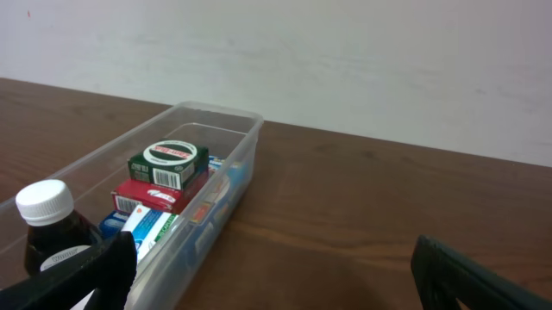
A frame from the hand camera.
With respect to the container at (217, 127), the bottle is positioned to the left in the frame.
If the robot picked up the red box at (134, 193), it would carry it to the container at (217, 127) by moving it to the right in the frame.
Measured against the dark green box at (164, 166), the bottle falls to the left in the image.
